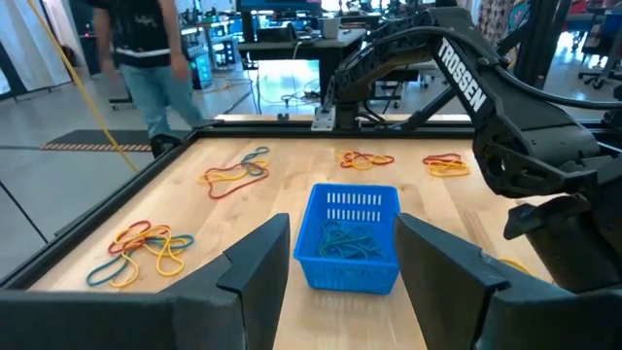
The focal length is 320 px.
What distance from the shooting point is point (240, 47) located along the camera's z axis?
4.195 ft

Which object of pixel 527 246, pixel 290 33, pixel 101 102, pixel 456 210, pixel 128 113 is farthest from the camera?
pixel 101 102

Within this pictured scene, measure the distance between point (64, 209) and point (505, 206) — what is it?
8.432ft

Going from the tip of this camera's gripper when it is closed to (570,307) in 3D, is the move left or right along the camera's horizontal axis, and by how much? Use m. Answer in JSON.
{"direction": "right", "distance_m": 0.025}

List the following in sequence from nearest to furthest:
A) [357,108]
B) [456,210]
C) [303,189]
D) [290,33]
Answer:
1. [456,210]
2. [303,189]
3. [357,108]
4. [290,33]

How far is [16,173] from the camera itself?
2.635 meters

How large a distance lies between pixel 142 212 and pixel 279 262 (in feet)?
1.622

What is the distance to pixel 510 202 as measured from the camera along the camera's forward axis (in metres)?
0.484

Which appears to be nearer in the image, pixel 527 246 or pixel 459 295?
pixel 459 295

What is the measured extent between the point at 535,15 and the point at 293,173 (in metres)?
0.534

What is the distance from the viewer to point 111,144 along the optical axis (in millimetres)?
3093

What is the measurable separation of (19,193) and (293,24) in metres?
2.464

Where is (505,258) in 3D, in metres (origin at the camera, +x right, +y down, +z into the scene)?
(0.234, 0.097, 0.379)

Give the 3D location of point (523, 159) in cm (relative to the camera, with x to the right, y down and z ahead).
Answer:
(15.7, -1.4, 23.3)

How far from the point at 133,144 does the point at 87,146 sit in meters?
0.504

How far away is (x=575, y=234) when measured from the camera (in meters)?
0.216

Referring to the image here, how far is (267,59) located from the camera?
128.1 cm

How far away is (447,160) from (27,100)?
20.369ft

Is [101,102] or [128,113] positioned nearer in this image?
[128,113]

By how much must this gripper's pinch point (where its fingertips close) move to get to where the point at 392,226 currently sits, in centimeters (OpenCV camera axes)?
(8.9, 4.1, 28.7)

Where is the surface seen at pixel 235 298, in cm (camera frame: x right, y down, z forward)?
(-1.4, 2.1, 5.6)

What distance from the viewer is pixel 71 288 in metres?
0.367

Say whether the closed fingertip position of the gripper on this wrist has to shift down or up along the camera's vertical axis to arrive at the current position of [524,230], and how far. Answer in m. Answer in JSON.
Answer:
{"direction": "down", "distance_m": 0.022}

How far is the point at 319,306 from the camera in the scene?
33.2cm

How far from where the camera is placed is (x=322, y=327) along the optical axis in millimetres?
310

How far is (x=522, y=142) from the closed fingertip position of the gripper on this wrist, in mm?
205

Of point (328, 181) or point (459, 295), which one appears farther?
point (328, 181)
